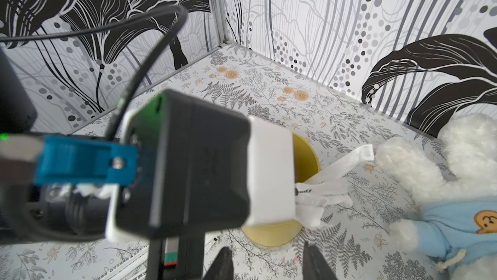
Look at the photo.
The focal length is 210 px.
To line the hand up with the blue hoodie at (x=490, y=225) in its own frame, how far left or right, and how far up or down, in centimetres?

To center the blue hoodie at (x=490, y=225) on the tool axis, the gripper moves 28.5 centimetres right and 12.9 centimetres down.

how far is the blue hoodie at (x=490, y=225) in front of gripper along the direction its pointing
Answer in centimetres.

The gripper's remaining advance to be level with the blue hoodie at (x=490, y=225) is 13.6 centimetres.

